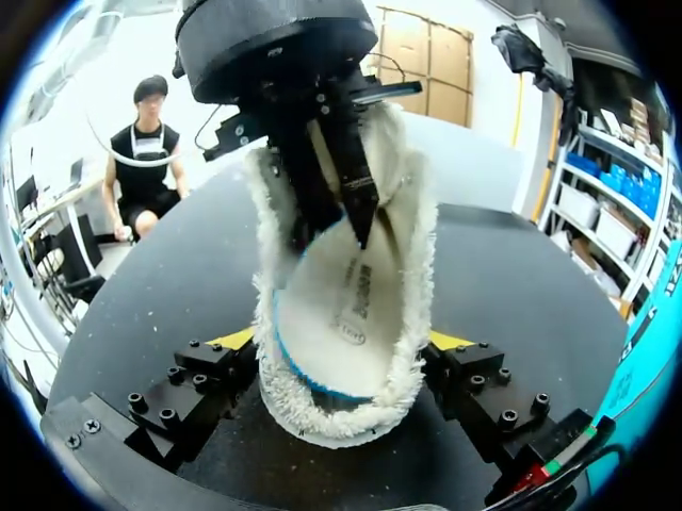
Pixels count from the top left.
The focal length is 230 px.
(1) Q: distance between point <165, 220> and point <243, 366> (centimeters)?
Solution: The real-world distance between point <165, 220> and point <243, 366> is approximately 28 centimeters.
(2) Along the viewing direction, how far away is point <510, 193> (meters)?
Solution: In camera coordinates, point <510, 193> has a depth of 0.36 meters.
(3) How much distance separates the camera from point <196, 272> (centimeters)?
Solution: Looking through the camera, point <196, 272> is about 17 centimeters away.
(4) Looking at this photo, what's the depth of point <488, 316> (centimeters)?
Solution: The z-distance from the camera to point <488, 316> is 14 centimeters.
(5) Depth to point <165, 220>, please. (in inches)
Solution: The distance from the camera to point <165, 220> is 10 inches.
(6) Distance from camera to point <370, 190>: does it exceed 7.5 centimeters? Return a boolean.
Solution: True
